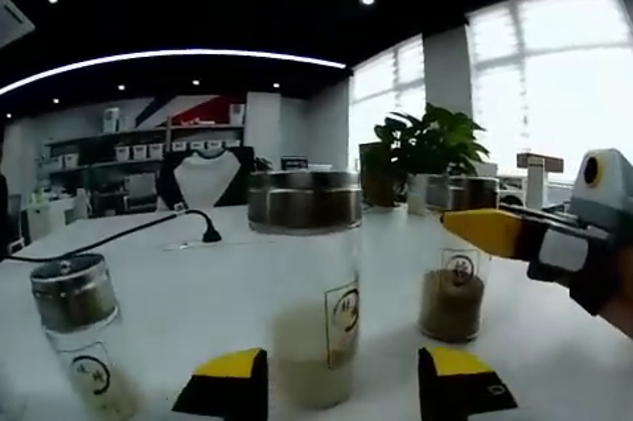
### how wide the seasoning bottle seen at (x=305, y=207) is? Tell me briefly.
Something like 1.6 inches.

